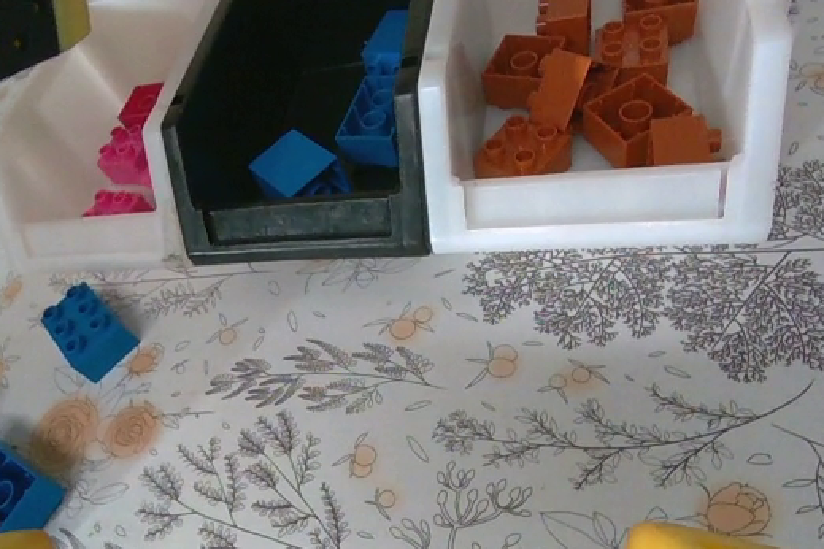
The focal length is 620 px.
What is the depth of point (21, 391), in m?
0.340
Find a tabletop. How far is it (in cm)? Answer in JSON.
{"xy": [454, 419], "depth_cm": 24.7}
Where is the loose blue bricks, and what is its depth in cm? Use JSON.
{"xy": [92, 329], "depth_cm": 31.4}
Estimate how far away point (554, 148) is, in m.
0.274
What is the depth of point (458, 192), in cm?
24.7
